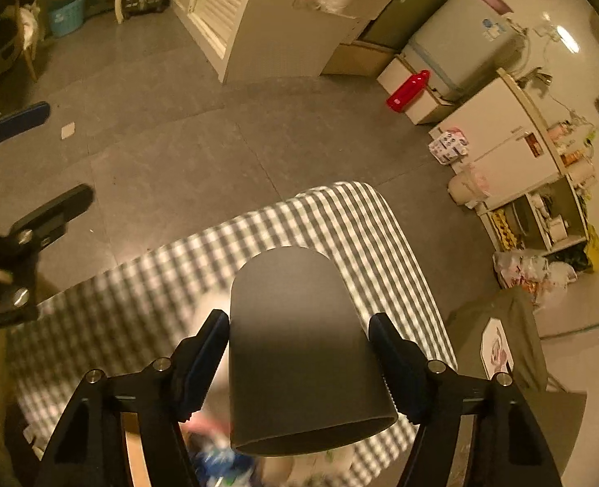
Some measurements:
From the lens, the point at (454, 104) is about 135 centimetres away.
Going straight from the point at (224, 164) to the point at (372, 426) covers 90 centimetres.
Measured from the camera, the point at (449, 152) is 139 centimetres away.
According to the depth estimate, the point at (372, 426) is 9 centimetres from the camera.
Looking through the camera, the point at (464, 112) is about 126 centimetres away.
